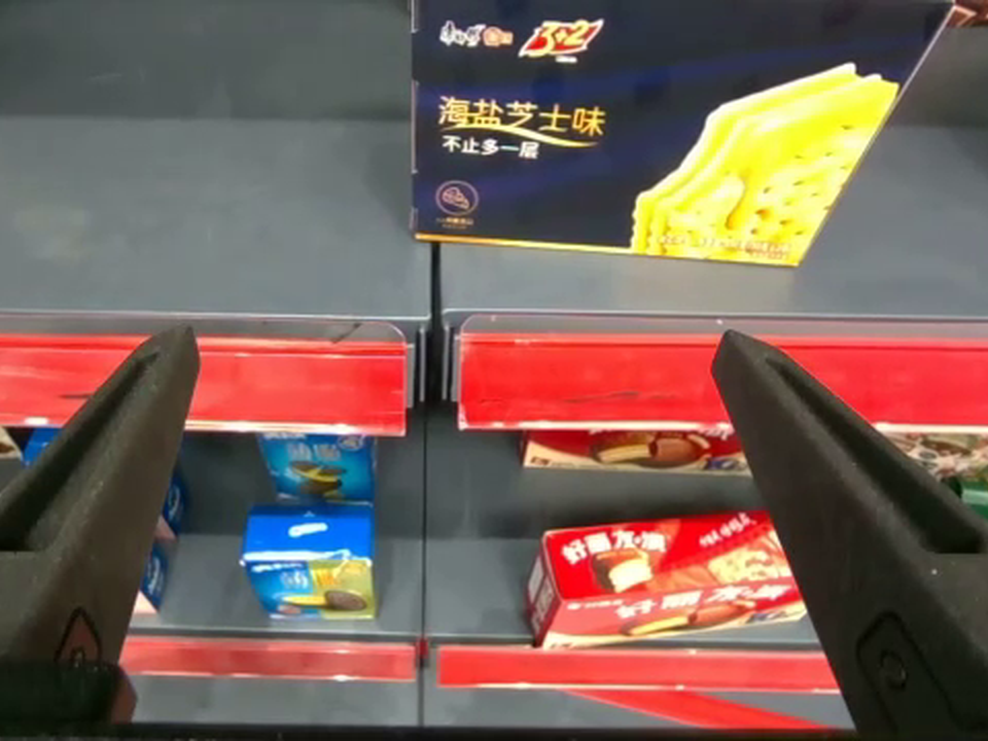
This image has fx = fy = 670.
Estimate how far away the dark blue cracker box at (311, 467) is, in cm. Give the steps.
Physical size ≈ 9.7 cm
Edge pixels: (268, 467), (373, 467)
Size in pixels = 373 − 268 = 105 px
Depth = focal length × physical size ÷ size in pixels = 670 × 9.7 ÷ 105 = 61.9 cm
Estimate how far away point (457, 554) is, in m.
0.630
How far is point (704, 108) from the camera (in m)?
0.225
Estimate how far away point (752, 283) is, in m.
0.267
